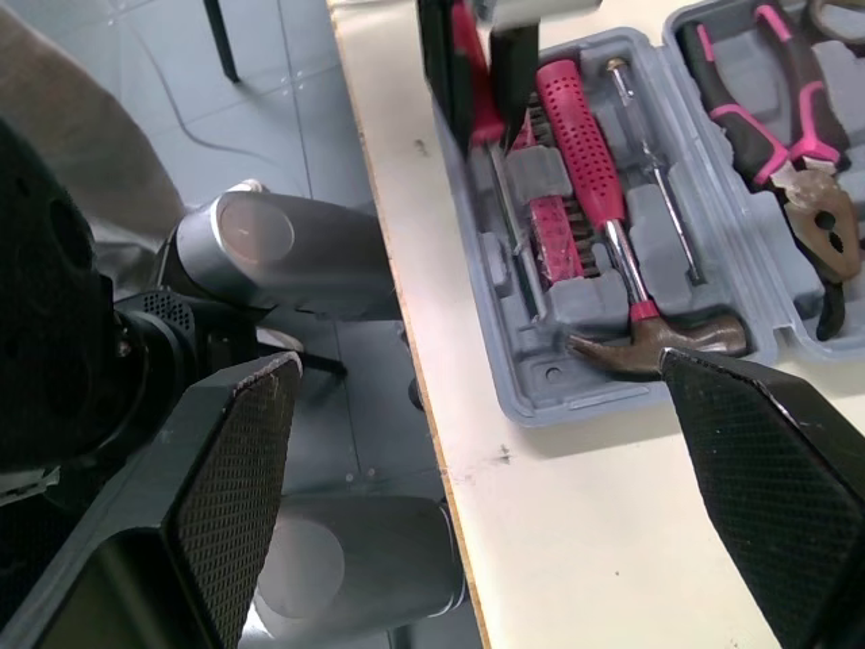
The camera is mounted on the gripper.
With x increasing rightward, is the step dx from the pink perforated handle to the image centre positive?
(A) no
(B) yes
A
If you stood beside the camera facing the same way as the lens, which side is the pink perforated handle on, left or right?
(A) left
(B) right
B
